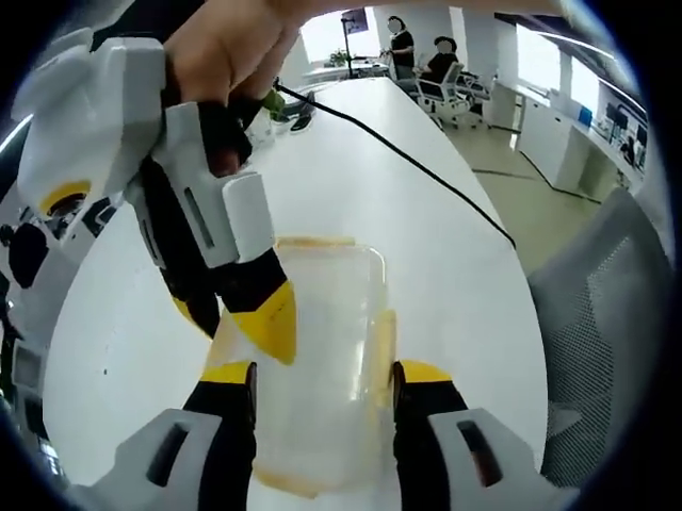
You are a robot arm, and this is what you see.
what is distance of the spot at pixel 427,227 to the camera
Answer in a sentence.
In this image, the depth of the spot at pixel 427,227 is roughly 26.7cm.
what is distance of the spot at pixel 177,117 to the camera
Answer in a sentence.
In this image, the depth of the spot at pixel 177,117 is roughly 5.1cm.
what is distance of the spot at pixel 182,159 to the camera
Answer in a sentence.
In this image, the depth of the spot at pixel 182,159 is roughly 5.8cm.
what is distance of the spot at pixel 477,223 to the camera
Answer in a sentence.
In this image, the depth of the spot at pixel 477,223 is roughly 25.8cm.
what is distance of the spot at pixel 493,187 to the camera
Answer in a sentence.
In this image, the depth of the spot at pixel 493,187 is roughly 158.9cm.
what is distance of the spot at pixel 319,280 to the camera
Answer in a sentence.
In this image, the depth of the spot at pixel 319,280 is roughly 24.2cm.
